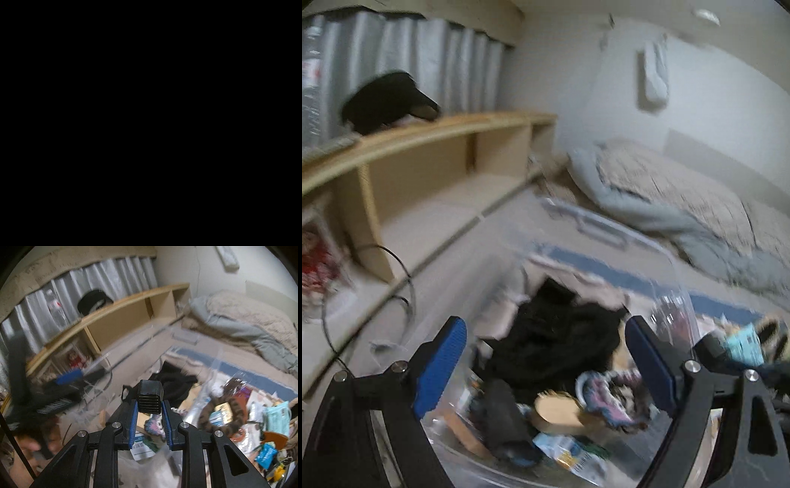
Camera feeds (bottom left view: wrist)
Need the closer of the black ribbed block seen at column 150, row 398 and the white label card seen at column 142, row 449 to the camera.
Options: the white label card | the black ribbed block
the black ribbed block

Depth comparison between the spot at column 225, row 431 and the spot at column 94, row 346: which is farther?
Options: the spot at column 225, row 431 | the spot at column 94, row 346
the spot at column 94, row 346

Tell me the distance between the camera and the spot at column 179, row 282.
Options: 100 inches | 20 inches | 34 inches | 58 inches
34 inches

Which of these two is further from the camera: the spot at column 222, row 398, the spot at column 152, row 427?
Options: the spot at column 152, row 427 | the spot at column 222, row 398
the spot at column 222, row 398

